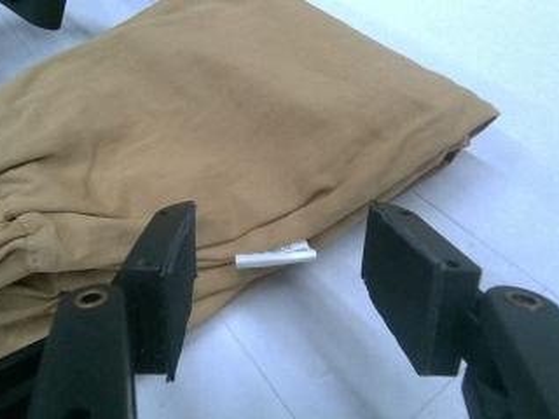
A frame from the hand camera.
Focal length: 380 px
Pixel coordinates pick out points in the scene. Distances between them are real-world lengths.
distance from the point at (25,194) to the point at (273,295) is roughly 9 cm
distance from the point at (247,164) to the point at (189,391) is roughly 8 cm
distance from the point at (79,318) to the point at (62,217) is roughly 7 cm
From where the picture was taken, the point at (351,34) is about 18 cm away.
Of the two, the point at (189,391) and the point at (79,318), the one nearest the camera is the point at (79,318).
The point at (247,164) sits 15 cm from the camera.
Judging by eye, the point at (273,295) is 14 cm from the camera.
Judging by eye, the point at (25,194) is 12 cm from the camera.
